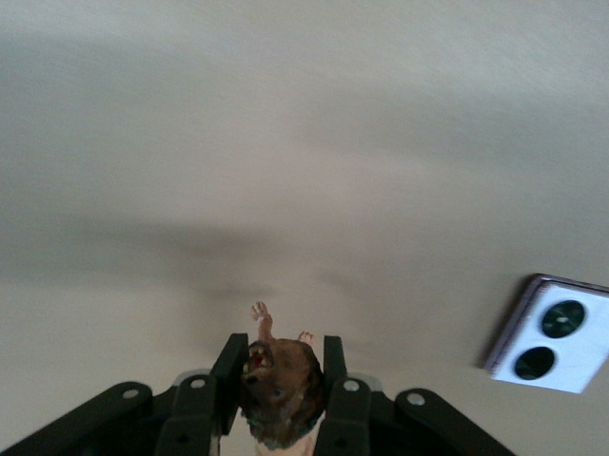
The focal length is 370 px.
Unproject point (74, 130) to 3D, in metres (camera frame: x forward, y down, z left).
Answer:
(0.202, -0.056, 0.129)

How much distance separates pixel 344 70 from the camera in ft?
0.635

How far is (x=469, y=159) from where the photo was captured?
21.4 cm

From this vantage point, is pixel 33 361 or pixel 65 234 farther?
pixel 33 361

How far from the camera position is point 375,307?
254 mm

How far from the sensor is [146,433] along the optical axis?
0.344 ft

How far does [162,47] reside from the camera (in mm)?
187

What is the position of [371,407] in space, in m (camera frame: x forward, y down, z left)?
(0.113, 0.054, -0.020)

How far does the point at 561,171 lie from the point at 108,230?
0.278 m

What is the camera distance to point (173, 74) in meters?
0.192

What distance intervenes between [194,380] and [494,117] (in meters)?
0.200

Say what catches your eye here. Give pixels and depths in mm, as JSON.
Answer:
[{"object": "lion statue", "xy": [281, 380], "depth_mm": 126}, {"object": "phone", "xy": [552, 347], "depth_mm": 253}]

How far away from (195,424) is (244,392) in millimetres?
37

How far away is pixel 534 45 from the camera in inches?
7.51

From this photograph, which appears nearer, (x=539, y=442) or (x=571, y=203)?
(x=571, y=203)

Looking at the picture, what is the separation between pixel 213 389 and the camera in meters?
0.116

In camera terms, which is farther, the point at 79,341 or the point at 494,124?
the point at 79,341

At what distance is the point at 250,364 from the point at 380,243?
0.130 metres
